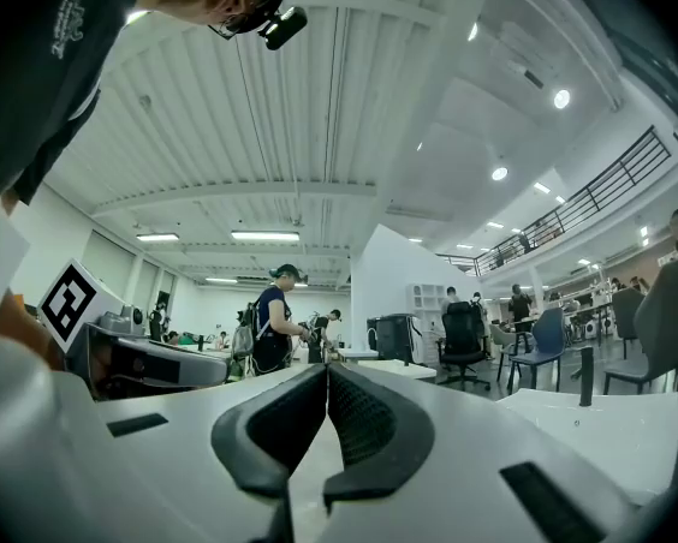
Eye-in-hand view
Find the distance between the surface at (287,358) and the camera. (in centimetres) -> Its depth is about 125.4 cm.
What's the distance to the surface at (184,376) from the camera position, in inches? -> Looks like 4.4 in.
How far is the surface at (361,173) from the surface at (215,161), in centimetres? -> 180.1 cm
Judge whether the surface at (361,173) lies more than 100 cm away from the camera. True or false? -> True.
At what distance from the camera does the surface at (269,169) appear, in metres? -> The camera is 1.973 m from the surface at (269,169).
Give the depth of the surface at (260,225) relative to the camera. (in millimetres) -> It's roughly 3065 mm from the lens.
